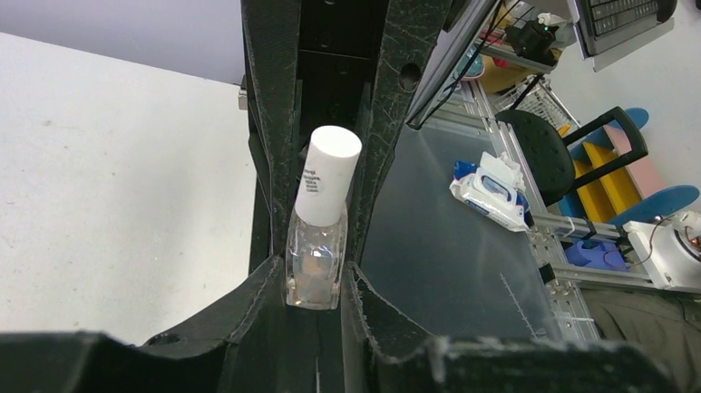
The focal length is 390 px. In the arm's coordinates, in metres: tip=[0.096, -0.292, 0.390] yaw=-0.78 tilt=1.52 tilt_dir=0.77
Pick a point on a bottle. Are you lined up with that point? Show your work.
Bottle: pixel (318, 216)
Where the gripper would land if it went straight down: (312, 266)
Gap right in the picture ≈ -0.006 m
Gap up in the picture ≈ 0.003 m
Picture right, in the arm's axes = (cos(yaw), sin(yaw)) = (cos(-0.78), sin(-0.78)) = (0.711, -0.703)
Picture up, in the arm's axes = (-sin(yaw), cos(yaw)) = (0.703, 0.711)
Move = gap right * picture right + gap up * picture up = -0.006 * (0.711, -0.703) + 0.003 * (0.703, 0.711) = (-0.002, 0.006) m
New position = tip + move = (0.096, -0.292) + (-0.002, 0.006) = (0.094, -0.286) m
Distance to move = sqrt((-0.002)^2 + 0.006^2) = 0.006 m
Lined up (within 0.02 m)? 0.006 < 0.02, so yes
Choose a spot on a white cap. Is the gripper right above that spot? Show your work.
White cap: pixel (335, 142)
Where the gripper would land if it went straight down: (312, 266)
Gap right in the picture ≈ -0.008 m, ignoring height (the point only appears right of the landing spot because of the viewpoint)
Gap up in the picture ≈ 0.014 m
Picture right, in the arm's axes = (cos(yaw), sin(yaw)) = (cos(-0.78), sin(-0.78)) = (0.711, -0.703)
Picture up, in the arm's axes = (-sin(yaw), cos(yaw)) = (0.703, 0.711)
Move = gap right * picture right + gap up * picture up = -0.008 * (0.711, -0.703) + 0.014 * (0.703, 0.711) = (0.004, 0.016) m
New position = tip + move = (0.096, -0.292) + (0.004, 0.016) = (0.100, -0.276) m
Distance to move = sqrt(0.004^2 + 0.016^2) = 0.016 m
Lined up (within 0.02 m)? 0.016 < 0.02, so yes
